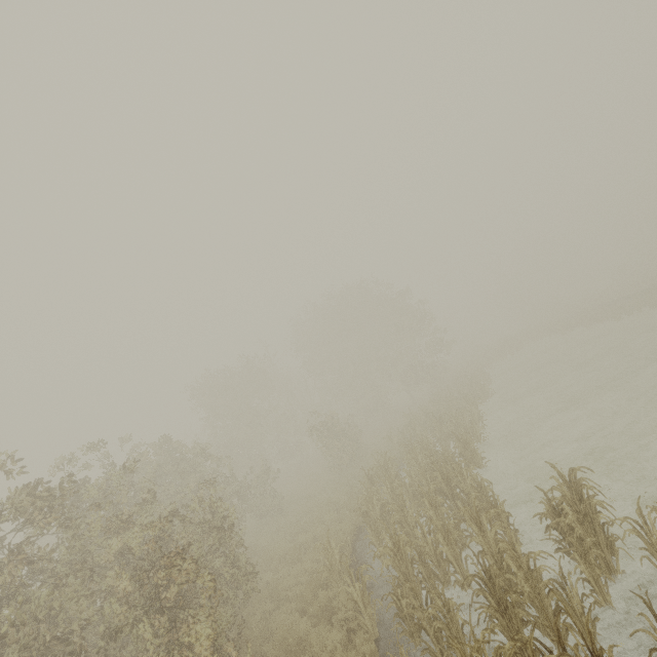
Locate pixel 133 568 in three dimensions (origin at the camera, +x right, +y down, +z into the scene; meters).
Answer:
(-4.33, 5.34, 7.31)

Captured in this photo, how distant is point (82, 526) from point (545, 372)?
27.7 metres

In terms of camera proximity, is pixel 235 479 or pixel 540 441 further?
pixel 235 479

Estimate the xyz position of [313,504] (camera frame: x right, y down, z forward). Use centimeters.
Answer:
(-76, 901, 1681)

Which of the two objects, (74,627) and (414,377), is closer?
(74,627)

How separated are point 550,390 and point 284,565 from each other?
17964 millimetres

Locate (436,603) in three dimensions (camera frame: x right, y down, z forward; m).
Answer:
(1.90, 4.83, 5.77)

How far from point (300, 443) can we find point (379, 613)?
2345 centimetres

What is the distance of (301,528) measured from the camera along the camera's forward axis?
14531 millimetres

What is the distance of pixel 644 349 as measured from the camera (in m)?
19.1

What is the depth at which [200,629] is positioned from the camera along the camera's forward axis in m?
6.22

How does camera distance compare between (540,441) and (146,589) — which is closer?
(146,589)

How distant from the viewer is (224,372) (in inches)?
1305

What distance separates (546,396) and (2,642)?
23278mm

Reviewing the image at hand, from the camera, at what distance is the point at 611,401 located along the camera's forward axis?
14453 mm

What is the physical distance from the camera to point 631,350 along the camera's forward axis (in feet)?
65.6

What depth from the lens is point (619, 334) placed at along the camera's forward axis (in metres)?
25.3

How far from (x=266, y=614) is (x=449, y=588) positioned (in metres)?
5.19

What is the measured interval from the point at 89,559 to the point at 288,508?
1174 cm

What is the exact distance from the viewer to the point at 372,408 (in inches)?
1355

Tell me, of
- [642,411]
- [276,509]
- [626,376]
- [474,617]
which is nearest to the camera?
[474,617]

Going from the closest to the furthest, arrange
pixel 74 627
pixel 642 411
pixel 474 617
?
pixel 74 627 → pixel 474 617 → pixel 642 411
